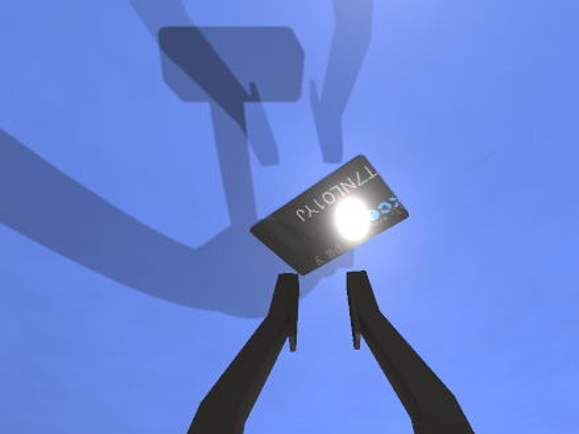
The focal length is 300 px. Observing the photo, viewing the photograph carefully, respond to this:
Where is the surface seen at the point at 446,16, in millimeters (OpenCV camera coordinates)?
(67, -86, 111)

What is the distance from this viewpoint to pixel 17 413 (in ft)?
1.213

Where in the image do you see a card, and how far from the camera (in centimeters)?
(331,217), 18.1 centimeters

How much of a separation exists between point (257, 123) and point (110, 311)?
0.198 meters

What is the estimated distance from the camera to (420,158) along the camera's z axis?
153 millimetres

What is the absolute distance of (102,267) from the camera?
0.221m

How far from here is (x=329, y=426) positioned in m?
0.368

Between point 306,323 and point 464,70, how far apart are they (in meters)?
0.208

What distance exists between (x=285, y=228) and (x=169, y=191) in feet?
0.234

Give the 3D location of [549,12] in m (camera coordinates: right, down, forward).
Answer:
(0.111, -0.087, 0.106)

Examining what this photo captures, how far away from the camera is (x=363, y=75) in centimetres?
12.9

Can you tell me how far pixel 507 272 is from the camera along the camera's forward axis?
0.202m

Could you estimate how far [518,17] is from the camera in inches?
4.27

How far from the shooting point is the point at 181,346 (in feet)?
0.911
